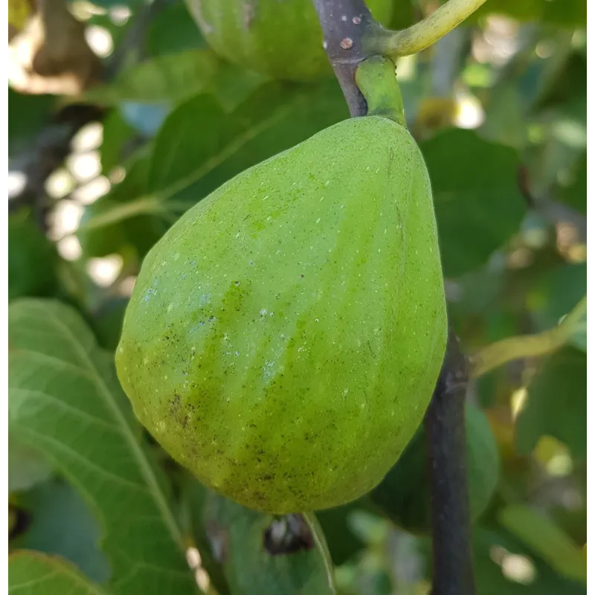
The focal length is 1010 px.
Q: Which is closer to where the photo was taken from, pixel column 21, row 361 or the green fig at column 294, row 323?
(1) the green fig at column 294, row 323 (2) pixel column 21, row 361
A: 1
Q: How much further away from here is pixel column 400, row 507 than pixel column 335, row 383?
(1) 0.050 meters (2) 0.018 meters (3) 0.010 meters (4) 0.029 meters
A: 1
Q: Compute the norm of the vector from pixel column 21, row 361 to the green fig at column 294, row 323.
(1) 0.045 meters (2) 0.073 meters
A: 2
